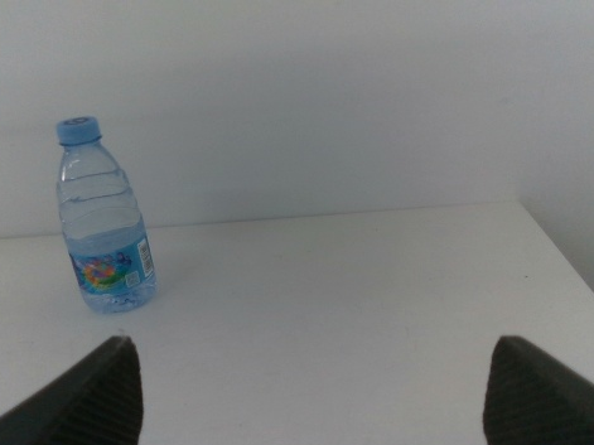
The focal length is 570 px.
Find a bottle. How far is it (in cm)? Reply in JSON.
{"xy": [100, 213], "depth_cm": 47.3}
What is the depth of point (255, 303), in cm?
49.9
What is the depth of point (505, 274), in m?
0.51
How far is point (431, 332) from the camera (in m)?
0.44
